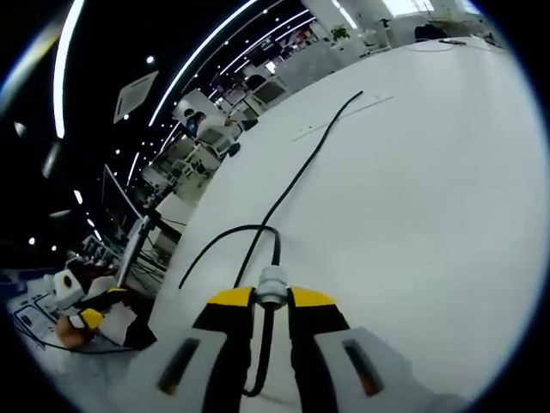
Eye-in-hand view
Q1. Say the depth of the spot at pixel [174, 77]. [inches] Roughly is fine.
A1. approx. 126 inches

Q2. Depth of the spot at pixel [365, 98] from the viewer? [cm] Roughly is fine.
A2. approx. 36 centimetres

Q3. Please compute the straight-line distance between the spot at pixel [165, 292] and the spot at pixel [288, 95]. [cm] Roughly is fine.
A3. approx. 245 centimetres

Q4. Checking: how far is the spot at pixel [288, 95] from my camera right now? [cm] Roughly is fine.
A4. approx. 206 centimetres

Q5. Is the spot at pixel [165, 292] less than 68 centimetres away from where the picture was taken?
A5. yep

